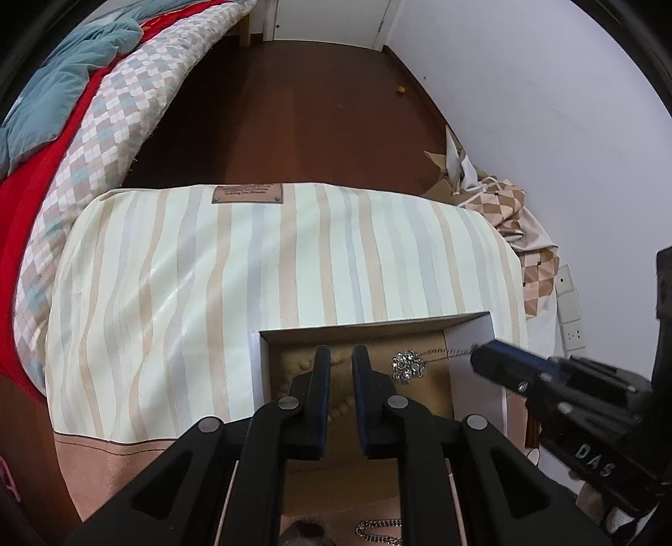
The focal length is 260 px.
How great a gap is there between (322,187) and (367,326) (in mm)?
174

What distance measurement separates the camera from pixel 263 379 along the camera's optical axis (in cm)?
14.5

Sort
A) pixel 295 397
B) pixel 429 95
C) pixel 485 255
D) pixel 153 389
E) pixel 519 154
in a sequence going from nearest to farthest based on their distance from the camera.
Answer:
pixel 295 397 → pixel 153 389 → pixel 485 255 → pixel 519 154 → pixel 429 95

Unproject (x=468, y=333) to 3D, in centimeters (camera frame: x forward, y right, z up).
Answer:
(20.3, 11.5, -4.2)

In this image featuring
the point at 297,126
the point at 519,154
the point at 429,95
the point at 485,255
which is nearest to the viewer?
the point at 485,255

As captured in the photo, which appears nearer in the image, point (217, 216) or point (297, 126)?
point (217, 216)

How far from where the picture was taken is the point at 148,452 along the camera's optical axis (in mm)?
141

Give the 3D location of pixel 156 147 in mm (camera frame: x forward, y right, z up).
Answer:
(737, -734, 555)

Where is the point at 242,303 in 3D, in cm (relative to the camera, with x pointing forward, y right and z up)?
(20.6, -8.0, -1.6)

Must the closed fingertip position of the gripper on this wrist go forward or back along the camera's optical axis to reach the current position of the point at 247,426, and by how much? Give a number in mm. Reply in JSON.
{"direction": "back", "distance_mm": 58}

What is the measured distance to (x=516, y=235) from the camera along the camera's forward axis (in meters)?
0.56

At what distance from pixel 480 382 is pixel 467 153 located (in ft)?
3.72

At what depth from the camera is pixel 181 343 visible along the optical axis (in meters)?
0.18

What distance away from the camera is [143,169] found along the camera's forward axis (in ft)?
2.28

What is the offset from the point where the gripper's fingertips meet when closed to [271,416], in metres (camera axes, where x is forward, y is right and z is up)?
(-0.058, -0.021, -0.007)

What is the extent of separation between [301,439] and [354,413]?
0.15 meters

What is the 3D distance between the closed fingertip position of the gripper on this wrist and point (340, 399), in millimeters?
95

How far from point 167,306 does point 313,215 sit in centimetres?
16.4

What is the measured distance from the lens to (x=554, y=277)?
1.738 ft

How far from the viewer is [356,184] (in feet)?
2.82

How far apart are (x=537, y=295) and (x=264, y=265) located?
2.304ft

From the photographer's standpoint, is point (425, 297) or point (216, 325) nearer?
point (216, 325)

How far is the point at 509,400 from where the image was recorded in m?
0.23

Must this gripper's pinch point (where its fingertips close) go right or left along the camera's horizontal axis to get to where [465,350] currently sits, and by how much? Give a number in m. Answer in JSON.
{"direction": "right", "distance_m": 0.116}

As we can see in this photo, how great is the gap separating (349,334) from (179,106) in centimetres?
133.1

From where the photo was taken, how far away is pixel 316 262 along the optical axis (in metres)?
0.24

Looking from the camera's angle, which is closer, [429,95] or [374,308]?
[374,308]
